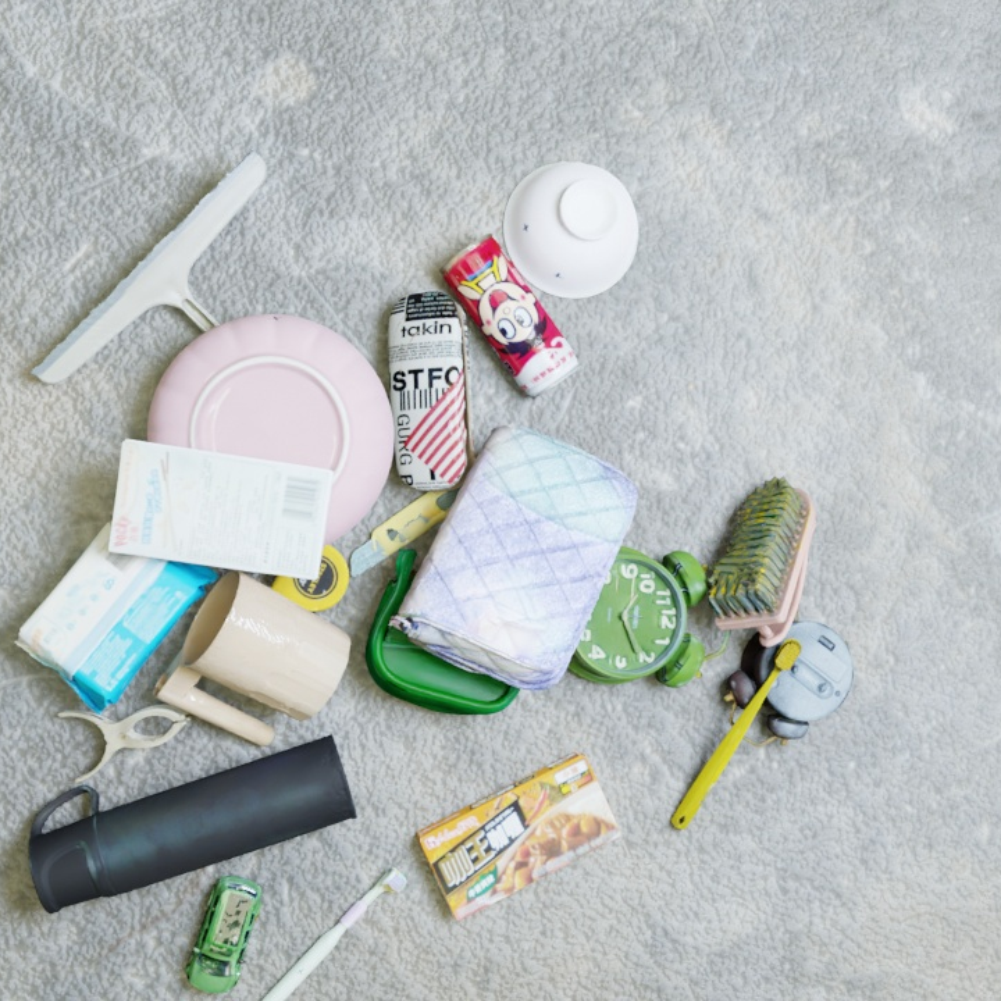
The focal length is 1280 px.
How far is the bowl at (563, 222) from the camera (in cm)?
105.6
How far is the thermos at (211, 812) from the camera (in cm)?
98.8
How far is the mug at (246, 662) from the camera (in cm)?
98.7
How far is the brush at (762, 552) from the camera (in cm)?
105.5
